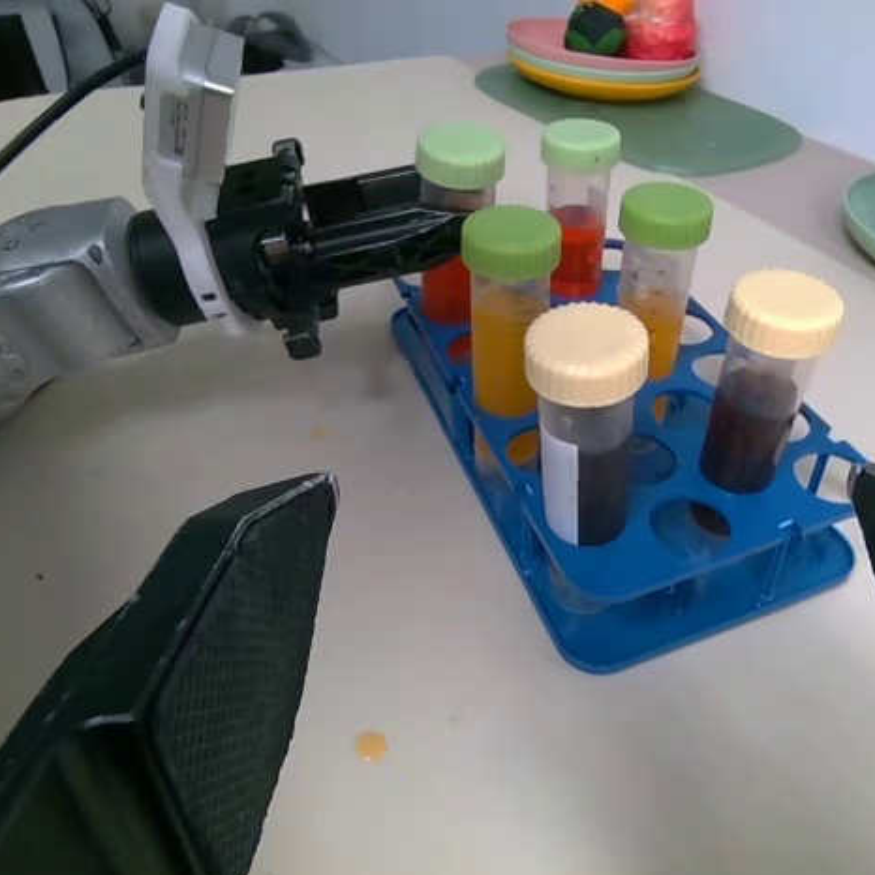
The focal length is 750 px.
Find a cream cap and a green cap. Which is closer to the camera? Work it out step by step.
Cream cap: at (586, 348), depth ≈ 19.9 cm
Green cap: at (667, 214), depth ≈ 26.6 cm
Compare the depths: 19.9 < 26.6
Closer to the camera: cream cap
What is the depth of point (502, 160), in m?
0.288
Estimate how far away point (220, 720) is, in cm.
6.5
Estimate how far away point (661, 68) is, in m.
0.694
